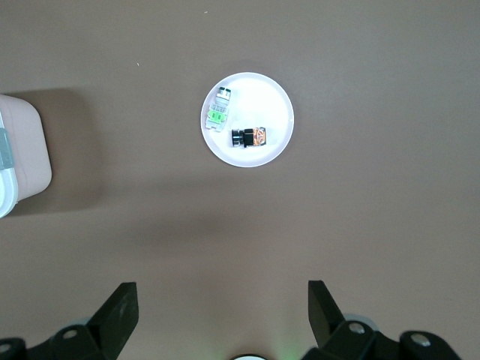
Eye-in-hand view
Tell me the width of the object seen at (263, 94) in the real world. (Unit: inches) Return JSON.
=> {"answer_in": 7.3}
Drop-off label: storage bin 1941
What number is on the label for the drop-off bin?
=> The drop-off bin's number is 1941.
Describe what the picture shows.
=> A white plate holding a small clear item with a green patch and a small black-and-orange cylinder sits on a grey-brown surface, with a rounded white object at the left edge and black gripper fingers at the bottom.
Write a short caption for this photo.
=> Two small items rest on a round dish, seen from above a plain surface.
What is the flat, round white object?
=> A plate
